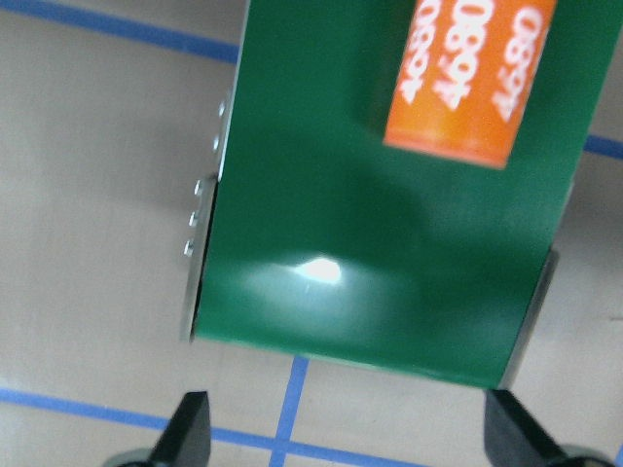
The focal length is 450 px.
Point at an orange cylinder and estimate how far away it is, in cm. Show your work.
Position in the image: (472, 53)
Edge pixels: (404, 56), (531, 87)
Size in the image = √((531 − 404)² + (87 − 56)²) = 131 px
Actual size ≈ 5.0 cm
Depth = focal length × actual size ÷ size in the image = 450 × 5.0 ÷ 131 = 17.2 cm
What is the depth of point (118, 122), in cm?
25.4
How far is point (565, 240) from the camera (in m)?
0.279
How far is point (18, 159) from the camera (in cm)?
25.7
